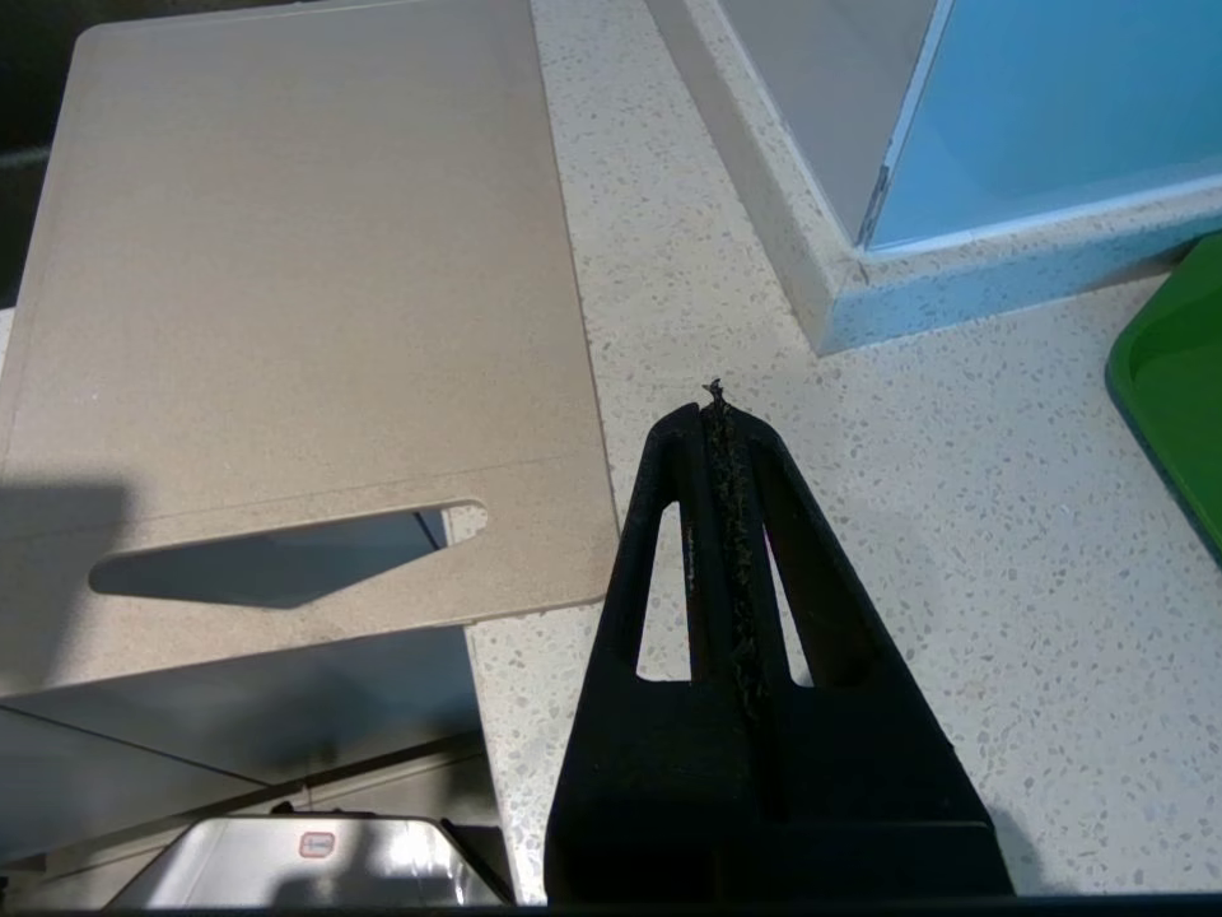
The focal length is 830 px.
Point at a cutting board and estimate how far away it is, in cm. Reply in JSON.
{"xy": [299, 293], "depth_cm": 36.6}
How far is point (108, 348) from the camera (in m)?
0.352
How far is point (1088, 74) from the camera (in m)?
0.279
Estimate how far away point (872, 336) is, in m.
0.352
